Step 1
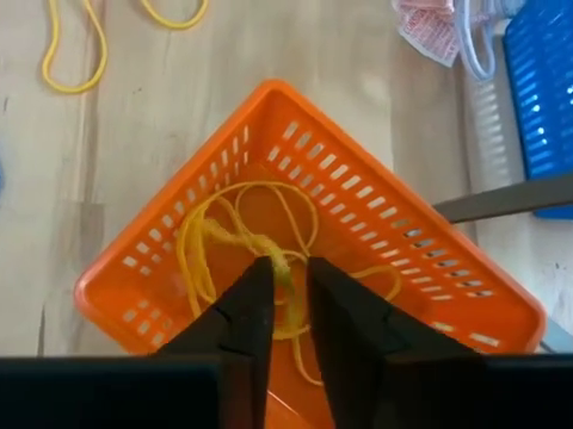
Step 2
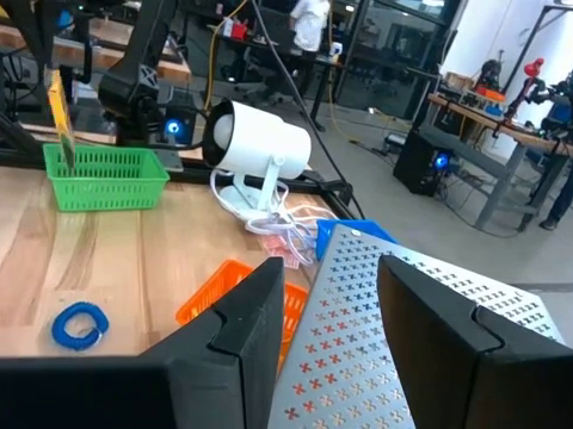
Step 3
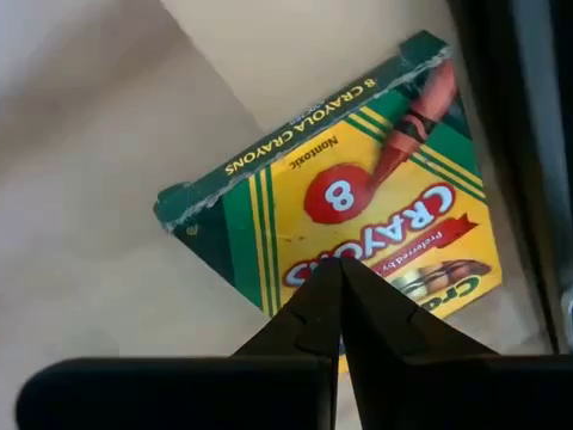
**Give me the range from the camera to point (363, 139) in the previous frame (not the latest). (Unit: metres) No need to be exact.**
around 4.91 metres

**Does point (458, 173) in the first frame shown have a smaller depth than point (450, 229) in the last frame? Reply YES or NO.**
NO

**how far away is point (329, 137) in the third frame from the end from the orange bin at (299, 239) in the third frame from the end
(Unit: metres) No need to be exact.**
around 0.06 metres

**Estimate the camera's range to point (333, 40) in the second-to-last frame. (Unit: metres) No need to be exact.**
around 4.07 metres

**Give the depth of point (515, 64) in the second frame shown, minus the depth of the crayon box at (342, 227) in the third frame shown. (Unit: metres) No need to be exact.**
3.45 metres

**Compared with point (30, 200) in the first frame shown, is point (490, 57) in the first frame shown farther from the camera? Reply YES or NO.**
YES

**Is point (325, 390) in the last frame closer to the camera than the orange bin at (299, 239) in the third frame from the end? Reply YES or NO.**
YES

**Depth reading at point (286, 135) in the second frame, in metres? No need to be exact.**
around 0.62 metres

